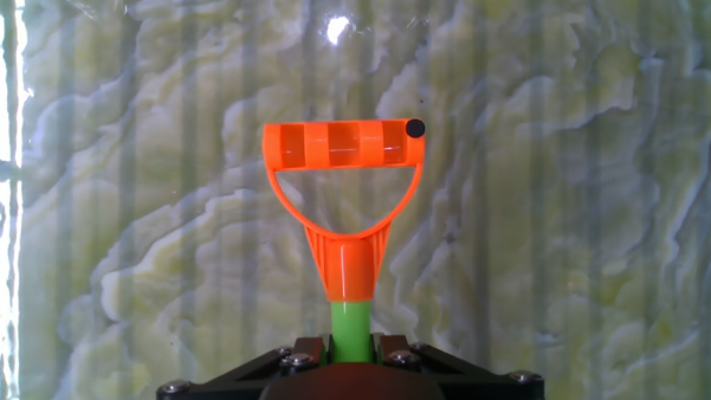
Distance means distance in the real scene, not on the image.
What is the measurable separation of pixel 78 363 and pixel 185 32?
230 millimetres

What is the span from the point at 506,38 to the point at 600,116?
86 millimetres

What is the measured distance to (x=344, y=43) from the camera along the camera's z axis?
0.368 metres

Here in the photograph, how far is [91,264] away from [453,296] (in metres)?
0.243

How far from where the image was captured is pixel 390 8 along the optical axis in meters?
0.370

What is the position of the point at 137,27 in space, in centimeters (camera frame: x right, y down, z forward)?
(-14.6, -11.5, 36.0)

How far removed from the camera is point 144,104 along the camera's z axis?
14.16 inches

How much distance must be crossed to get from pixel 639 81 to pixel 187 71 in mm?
315

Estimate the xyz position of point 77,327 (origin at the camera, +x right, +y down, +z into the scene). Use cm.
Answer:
(-18.2, 8.3, 35.4)

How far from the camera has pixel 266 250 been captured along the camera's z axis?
362mm

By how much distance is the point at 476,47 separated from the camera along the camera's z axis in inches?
14.68

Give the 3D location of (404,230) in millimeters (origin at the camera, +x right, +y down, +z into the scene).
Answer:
(33, 21, 367)

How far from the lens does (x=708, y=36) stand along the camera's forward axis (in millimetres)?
382

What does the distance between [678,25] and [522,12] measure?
0.115m

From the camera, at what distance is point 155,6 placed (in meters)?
0.361

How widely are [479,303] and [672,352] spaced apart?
0.142 m

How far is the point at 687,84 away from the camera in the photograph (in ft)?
1.250

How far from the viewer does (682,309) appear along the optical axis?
37.7 centimetres
